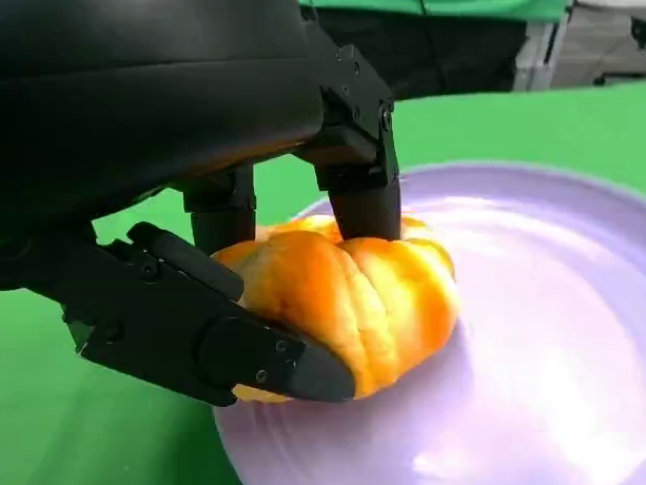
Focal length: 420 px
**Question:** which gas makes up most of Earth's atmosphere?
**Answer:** Nitrogen makes up most of Earth's atmosphere.

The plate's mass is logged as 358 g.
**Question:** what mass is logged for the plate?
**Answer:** The logged mass of the plate is 358 g.

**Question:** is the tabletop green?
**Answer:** Yes, it's green.

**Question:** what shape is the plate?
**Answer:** The plate is round.

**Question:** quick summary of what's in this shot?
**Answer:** A black robotic hand is gripping a golden-orange, bread-like item over a light purple plate on a green surface.

**Question:** Can you tell me which is farther away, the surface at <591, 420> or the surface at <51, 368>?
**Answer:** surface at <51, 368>

**Question:** Which sits in front relative to the camera, the surface at <416, 121> or the plate at <558, 362>?
**Answer:** plate at <558, 362>

